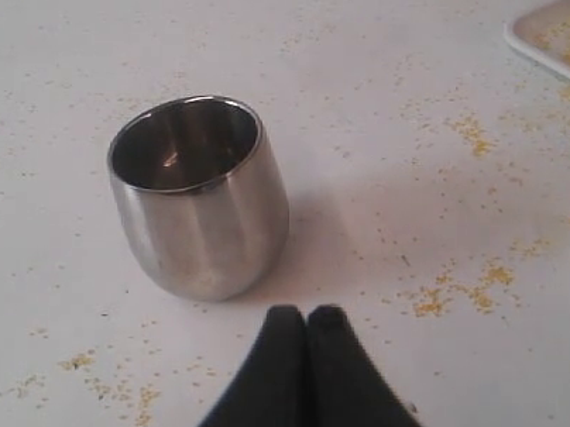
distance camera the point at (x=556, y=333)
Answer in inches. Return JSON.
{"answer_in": 11.2}

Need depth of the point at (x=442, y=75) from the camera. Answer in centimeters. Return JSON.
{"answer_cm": 43.4}

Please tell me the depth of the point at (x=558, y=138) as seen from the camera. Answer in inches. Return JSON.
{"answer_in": 14.7}

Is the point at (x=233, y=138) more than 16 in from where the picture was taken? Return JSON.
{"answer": false}

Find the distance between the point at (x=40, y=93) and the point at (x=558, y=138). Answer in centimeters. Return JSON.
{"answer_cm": 34.2}

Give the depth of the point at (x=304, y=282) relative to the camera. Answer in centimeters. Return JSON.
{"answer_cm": 32.4}

